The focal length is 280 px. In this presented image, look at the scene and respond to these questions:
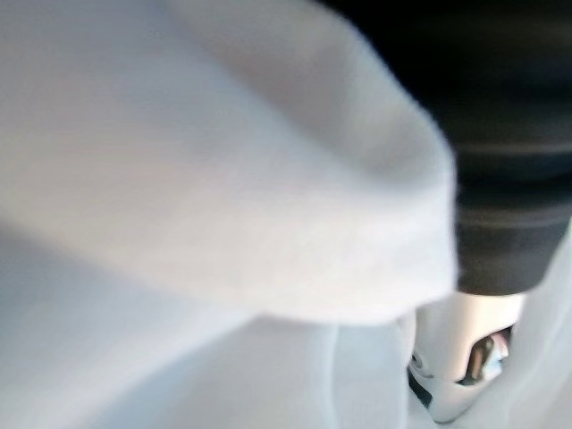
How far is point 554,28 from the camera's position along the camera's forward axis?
0.075 m

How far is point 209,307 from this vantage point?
0.056 meters

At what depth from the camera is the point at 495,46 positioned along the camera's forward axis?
0.075 metres

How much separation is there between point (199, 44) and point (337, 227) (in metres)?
0.045

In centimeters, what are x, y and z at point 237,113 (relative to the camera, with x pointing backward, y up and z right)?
(-7.0, 2.9, -1.3)

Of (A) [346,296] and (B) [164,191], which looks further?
(B) [164,191]

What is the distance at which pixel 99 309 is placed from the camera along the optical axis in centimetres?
5.7

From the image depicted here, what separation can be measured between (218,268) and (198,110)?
3.9cm

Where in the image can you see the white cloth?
(224,179)

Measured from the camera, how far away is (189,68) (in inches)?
2.61

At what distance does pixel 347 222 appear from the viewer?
61mm

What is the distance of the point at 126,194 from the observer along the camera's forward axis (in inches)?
2.92

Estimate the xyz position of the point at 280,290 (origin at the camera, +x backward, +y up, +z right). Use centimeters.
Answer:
(-6.0, -1.3, -0.2)

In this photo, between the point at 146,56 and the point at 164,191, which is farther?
the point at 164,191

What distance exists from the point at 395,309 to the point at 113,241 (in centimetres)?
7.2

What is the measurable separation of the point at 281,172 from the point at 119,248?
0.138ft

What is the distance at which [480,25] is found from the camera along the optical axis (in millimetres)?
73
